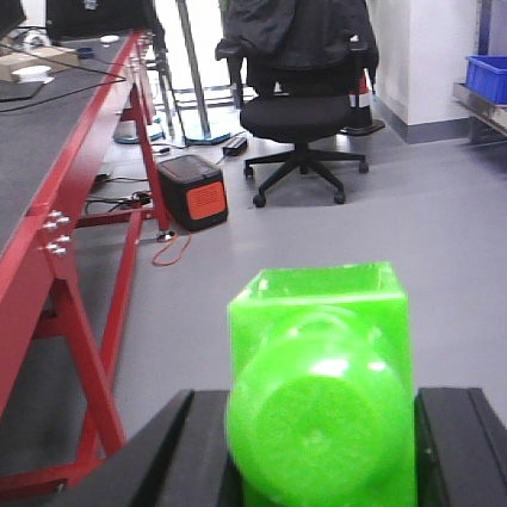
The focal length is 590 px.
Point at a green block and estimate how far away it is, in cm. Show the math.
Pixel: (316, 359)
Edges: (225, 423), (414, 415)
Apparent size = sqrt((414 - 225)^2 + (423 - 415)^2) = 189 px
Real size: about 3.0 cm
Depth = focal length * real size / apparent size = 590 * 3.0 / 189 = 9.4 cm
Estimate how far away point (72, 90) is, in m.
1.74
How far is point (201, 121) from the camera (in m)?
3.62
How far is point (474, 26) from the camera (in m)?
3.06
